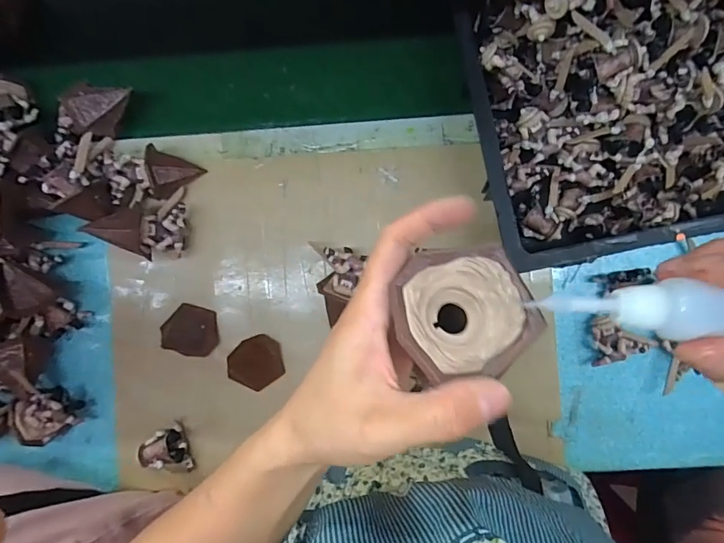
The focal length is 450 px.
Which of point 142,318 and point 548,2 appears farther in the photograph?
point 142,318

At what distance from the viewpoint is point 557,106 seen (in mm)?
489

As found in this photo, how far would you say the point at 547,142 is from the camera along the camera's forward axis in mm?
487

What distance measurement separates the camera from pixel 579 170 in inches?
18.60

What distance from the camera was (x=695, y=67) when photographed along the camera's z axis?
1.446 feet

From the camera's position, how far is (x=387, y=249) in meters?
0.21

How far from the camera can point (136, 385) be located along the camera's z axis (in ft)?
1.89

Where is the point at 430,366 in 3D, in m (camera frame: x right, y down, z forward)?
(0.030, 0.042, 0.194)

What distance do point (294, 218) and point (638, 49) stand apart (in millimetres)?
411

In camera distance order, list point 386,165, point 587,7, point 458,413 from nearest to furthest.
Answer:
point 458,413, point 587,7, point 386,165

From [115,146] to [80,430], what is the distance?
36.2 cm

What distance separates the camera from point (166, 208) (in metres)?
0.57

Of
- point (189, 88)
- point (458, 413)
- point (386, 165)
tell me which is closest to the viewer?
point (458, 413)

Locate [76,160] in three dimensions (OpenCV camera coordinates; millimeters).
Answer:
(-315, -123, 520)

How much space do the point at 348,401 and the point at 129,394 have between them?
18.99 inches

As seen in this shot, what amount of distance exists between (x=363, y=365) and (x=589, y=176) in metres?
0.39

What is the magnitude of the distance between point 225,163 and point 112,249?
17.9 centimetres

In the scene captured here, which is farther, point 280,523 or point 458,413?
point 280,523

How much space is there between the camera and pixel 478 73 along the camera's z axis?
455 mm

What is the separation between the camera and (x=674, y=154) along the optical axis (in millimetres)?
441

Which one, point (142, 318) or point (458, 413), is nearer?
point (458, 413)

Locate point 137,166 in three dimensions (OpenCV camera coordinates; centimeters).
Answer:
(-26.8, -12.6, 55.8)

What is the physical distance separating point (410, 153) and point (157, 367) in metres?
0.41
